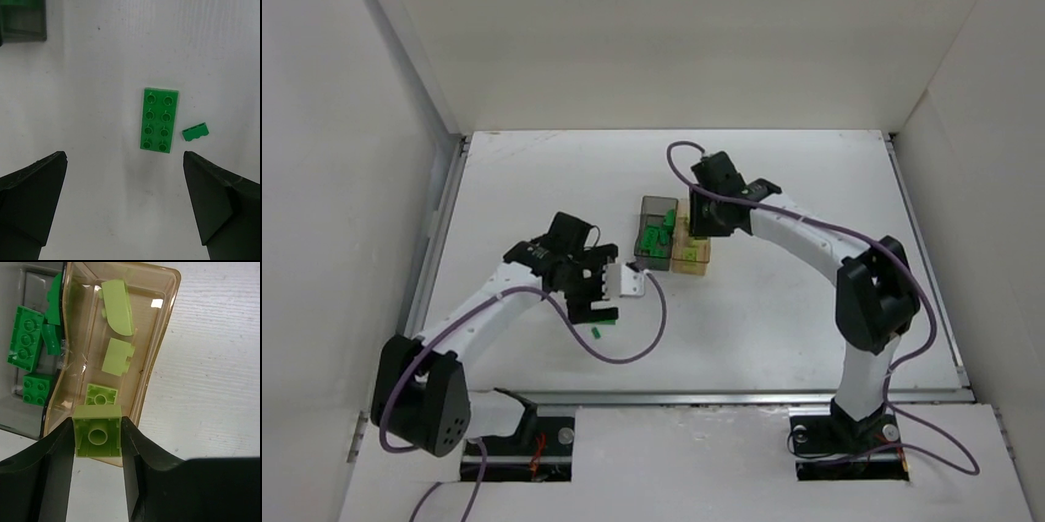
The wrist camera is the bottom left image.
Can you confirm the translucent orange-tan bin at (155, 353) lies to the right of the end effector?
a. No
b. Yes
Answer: b. Yes
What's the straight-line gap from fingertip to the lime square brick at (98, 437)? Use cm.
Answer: 1.1cm
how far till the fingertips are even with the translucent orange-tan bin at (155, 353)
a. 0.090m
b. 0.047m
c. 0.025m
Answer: a. 0.090m
